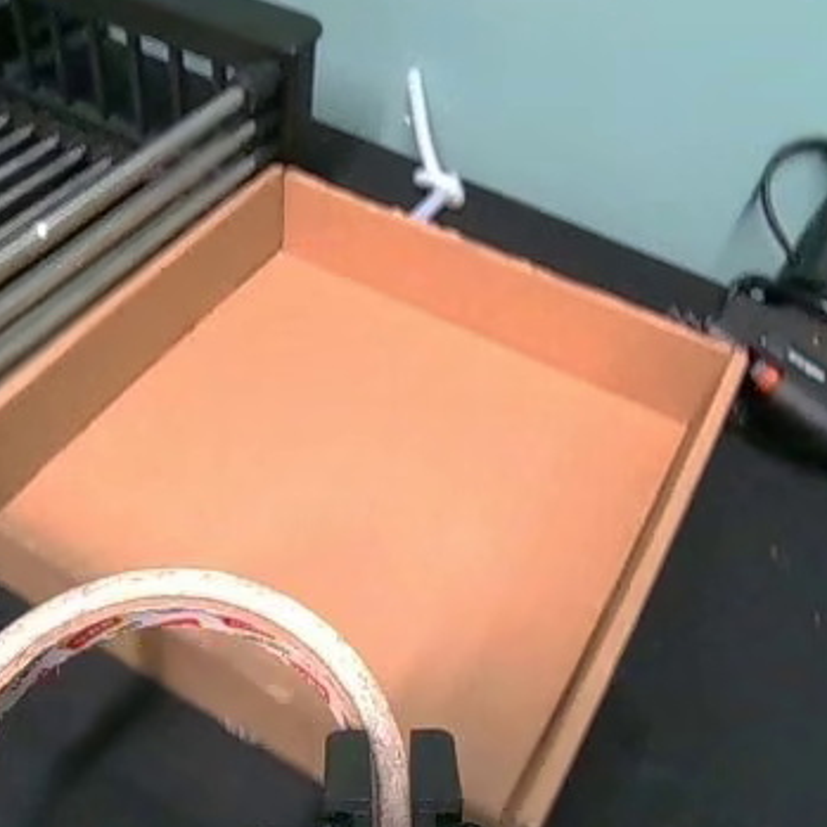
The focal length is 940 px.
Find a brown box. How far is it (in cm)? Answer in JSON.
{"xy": [337, 404], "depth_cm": 35.1}
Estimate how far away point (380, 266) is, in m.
0.386
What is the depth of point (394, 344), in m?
0.374
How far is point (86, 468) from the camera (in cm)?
32.3
